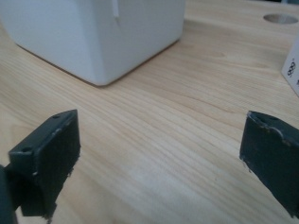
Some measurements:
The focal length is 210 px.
Q1. In this image, is point [184, 148] over 4 in away from the camera? Return a boolean.
A1. True

Q2. Is distance camera to the box at [91, 31] smaller than 5 in? Return a boolean.
A2. False

Q3. How far is point [174, 29] from where the picture was taken?
A3. 10.5 in.

Q4. Depth of point [43, 109] from the viewer?
A4. 7.6 in.

Q5. Quick one: depth of point [145, 97]?
A5. 7.9 in.

Q6. Compute the depth of point [297, 71] in camera coordinates.
A6. 7.7 in.

